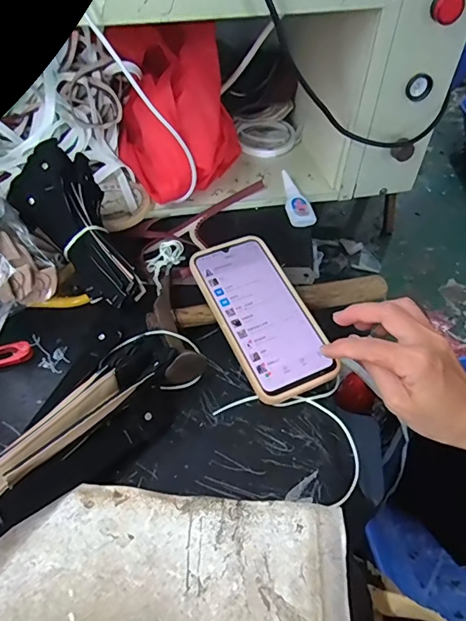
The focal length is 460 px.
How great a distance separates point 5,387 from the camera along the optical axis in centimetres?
38.5

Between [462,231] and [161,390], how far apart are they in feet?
5.41

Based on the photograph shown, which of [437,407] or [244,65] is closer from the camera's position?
[437,407]

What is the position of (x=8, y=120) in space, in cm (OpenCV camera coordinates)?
(-29.3, -24.9, 59.9)

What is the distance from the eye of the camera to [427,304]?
4.850 feet

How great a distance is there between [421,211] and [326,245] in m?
0.48

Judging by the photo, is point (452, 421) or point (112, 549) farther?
point (452, 421)

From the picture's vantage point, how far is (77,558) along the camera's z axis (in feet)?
0.90

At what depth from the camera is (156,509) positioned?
0.962 ft

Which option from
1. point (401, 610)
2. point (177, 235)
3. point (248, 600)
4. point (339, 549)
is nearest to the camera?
point (248, 600)

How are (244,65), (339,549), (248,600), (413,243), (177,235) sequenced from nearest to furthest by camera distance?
1. (248,600)
2. (339,549)
3. (177,235)
4. (244,65)
5. (413,243)

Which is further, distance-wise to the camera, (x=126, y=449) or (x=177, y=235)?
(x=177, y=235)

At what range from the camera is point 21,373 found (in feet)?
1.29

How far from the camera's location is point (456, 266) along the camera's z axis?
158.2 cm

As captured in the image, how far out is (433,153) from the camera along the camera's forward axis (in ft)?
7.27

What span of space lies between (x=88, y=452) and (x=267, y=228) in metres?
0.32

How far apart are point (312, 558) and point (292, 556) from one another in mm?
12

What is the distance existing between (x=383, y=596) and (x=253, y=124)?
0.59 m

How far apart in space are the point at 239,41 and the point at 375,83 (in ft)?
1.03

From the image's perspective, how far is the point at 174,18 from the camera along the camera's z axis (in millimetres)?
408

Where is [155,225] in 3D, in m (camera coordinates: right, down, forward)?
(-0.090, -0.099, 0.532)

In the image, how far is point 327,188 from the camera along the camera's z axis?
1.963 feet

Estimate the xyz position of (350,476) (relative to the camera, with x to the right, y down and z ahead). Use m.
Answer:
(0.089, 0.126, 0.349)
